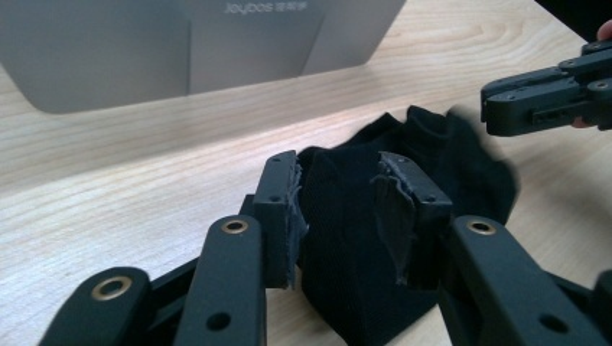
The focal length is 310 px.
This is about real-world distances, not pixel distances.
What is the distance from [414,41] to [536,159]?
14.5 centimetres

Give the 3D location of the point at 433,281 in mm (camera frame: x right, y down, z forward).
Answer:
(33, 28, 81)

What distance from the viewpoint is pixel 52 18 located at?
0.110 metres

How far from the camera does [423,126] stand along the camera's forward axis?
19.9cm

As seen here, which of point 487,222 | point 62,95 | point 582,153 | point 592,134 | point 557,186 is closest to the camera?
point 487,222

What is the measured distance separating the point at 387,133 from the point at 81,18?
16.2 centimetres

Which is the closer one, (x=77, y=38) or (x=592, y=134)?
(x=77, y=38)

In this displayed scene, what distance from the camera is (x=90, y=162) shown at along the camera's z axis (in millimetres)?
141

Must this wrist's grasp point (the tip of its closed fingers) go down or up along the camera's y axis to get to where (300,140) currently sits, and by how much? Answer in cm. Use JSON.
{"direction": "up", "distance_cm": 2.7}

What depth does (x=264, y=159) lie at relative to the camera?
0.557 feet

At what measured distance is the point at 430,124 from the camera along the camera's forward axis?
20.5 cm

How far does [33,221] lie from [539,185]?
29.6cm

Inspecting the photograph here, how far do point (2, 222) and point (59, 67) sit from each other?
0.065 metres

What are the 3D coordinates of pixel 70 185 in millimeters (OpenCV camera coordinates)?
(-101, 5, 133)

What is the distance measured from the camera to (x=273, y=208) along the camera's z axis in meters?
0.075

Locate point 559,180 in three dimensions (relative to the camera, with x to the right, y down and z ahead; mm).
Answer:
(193, 6, 237)

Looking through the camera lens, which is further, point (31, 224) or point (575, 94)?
point (575, 94)

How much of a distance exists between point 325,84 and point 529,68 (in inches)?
10.11

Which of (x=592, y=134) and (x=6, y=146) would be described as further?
(x=592, y=134)

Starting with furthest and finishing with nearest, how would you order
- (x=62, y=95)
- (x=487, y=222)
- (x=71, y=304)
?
(x=62, y=95)
(x=487, y=222)
(x=71, y=304)

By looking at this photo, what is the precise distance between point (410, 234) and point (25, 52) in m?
0.152

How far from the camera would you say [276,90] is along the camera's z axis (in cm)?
20.0

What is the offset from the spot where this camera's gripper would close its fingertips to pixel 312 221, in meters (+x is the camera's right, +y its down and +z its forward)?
(-0.007, 0.015, 0.030)

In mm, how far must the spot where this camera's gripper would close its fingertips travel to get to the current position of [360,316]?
48

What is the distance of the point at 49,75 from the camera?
5.10 inches

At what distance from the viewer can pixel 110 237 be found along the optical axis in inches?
4.99

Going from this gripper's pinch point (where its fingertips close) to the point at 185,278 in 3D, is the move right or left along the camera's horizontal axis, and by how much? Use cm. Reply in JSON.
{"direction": "left", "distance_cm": 3.6}
